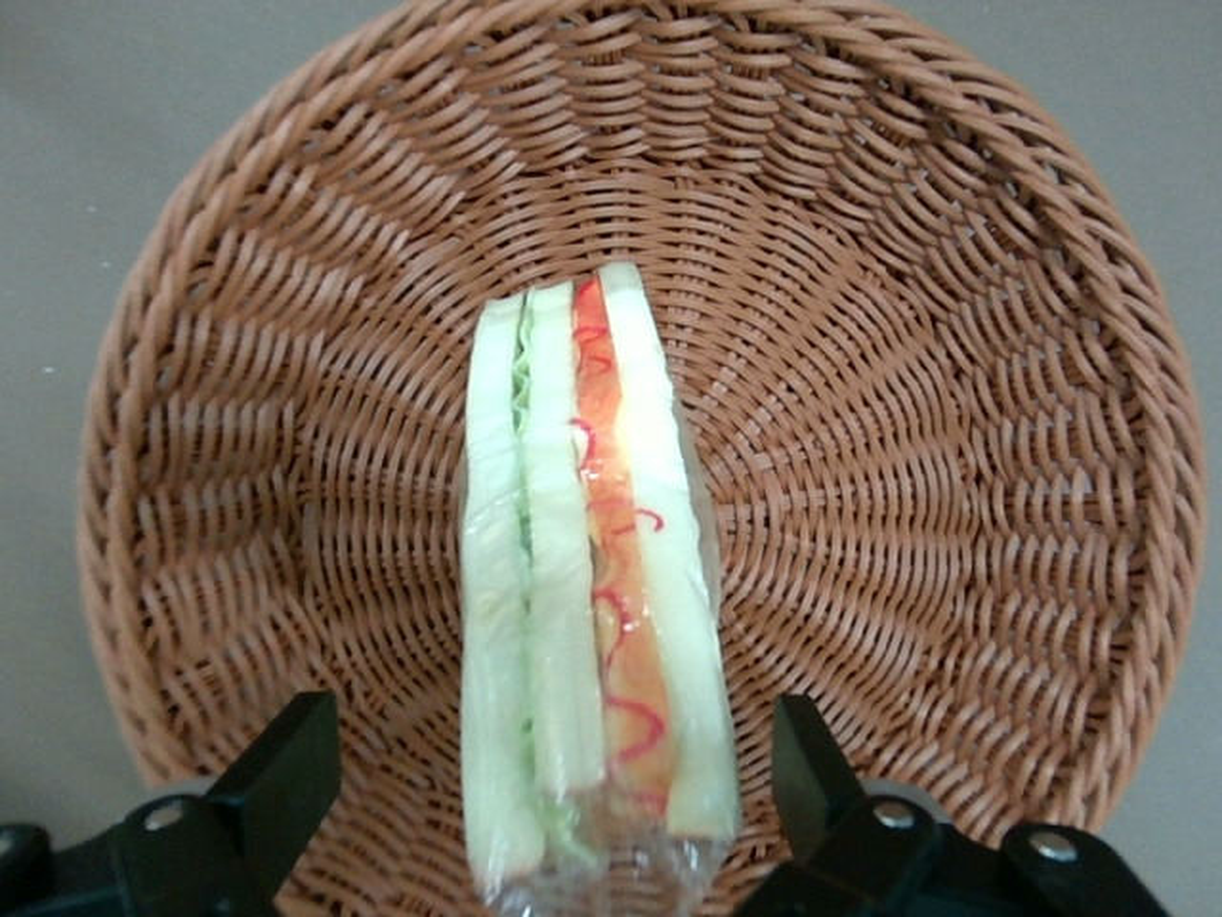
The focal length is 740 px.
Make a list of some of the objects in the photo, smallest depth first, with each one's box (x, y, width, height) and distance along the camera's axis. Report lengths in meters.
- wrapped sandwich: [460, 264, 281, 651]; 0.128 m
- brown wicker basket: [80, 0, 1123, 915]; 0.233 m

